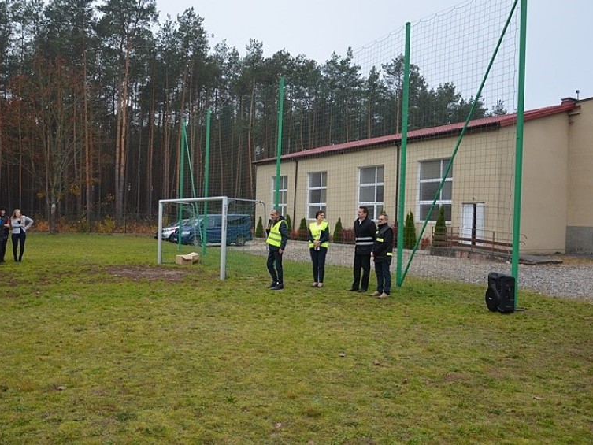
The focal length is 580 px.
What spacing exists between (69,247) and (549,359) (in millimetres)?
19831

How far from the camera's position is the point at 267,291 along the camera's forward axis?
35.1ft

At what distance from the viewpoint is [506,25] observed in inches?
364

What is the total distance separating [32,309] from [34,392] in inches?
167

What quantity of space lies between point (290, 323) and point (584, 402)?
3.81 m

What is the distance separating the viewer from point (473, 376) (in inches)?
203

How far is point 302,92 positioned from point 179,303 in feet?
28.1

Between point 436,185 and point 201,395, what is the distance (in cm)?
1544

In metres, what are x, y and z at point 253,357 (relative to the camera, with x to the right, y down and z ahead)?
(-0.42, 1.32, 5.66)

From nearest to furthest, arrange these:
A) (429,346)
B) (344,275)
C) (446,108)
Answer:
(429,346), (446,108), (344,275)

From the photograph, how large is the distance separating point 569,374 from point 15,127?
35.5 m

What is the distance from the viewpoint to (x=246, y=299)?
959cm

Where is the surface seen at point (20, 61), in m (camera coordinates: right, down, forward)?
(-18.78, -11.00, 39.15)

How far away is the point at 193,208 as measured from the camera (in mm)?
19352

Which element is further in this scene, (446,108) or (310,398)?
(446,108)

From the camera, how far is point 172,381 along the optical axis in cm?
477

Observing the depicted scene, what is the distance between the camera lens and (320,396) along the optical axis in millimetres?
4473

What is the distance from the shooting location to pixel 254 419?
13.0 feet

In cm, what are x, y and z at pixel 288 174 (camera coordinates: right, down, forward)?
(-42, -253, 3034)

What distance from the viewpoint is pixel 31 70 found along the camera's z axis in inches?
1461

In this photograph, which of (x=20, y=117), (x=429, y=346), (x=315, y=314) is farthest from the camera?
(x=20, y=117)

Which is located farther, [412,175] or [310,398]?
[412,175]

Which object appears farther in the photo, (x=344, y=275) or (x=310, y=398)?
(x=344, y=275)
